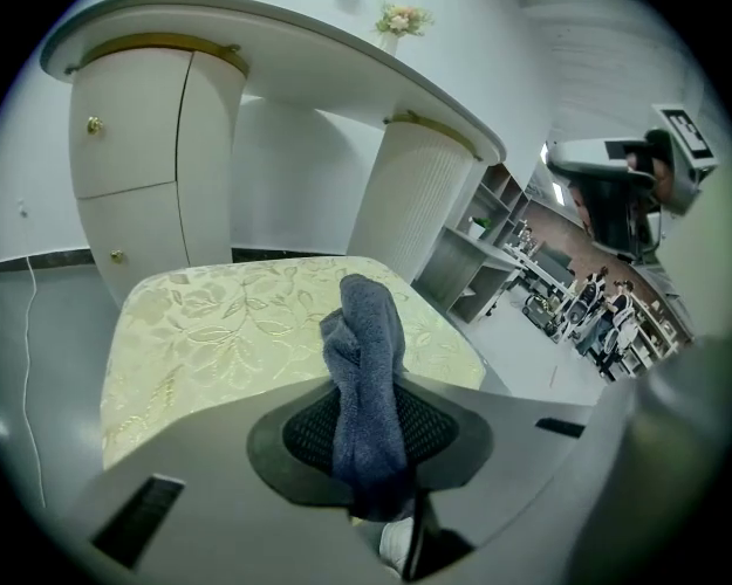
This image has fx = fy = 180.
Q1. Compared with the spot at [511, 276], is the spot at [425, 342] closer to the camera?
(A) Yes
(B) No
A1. (A) Yes

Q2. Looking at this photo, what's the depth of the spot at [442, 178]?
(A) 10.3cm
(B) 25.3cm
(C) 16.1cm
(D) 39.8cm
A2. (D) 39.8cm

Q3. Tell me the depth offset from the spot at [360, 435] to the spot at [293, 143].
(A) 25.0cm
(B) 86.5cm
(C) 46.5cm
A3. (C) 46.5cm

